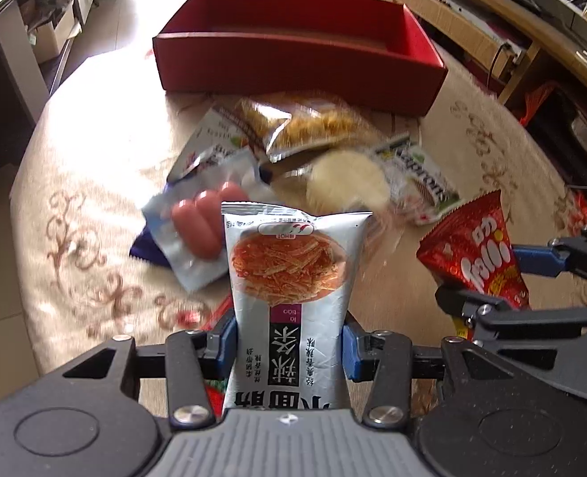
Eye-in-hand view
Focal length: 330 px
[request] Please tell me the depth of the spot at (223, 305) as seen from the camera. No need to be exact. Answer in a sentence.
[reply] The camera is separated from the spot at (223, 305) by 202 millimeters.
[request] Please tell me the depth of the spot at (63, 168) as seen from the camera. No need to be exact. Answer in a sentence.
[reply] The camera is separated from the spot at (63, 168) by 243 millimeters.
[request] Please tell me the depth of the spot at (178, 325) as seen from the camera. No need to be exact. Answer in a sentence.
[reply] The camera is separated from the spot at (178, 325) by 197 millimeters.
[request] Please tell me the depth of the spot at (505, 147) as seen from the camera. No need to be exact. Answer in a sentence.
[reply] The camera is separated from the spot at (505, 147) by 327 millimeters.
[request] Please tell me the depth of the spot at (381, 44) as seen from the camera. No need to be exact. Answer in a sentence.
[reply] The camera is separated from the spot at (381, 44) by 389 millimeters.
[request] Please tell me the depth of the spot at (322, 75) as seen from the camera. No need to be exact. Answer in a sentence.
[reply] The camera is separated from the spot at (322, 75) by 278 millimeters.
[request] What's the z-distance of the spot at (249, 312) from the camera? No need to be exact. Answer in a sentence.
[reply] The depth of the spot at (249, 312) is 133 millimeters.
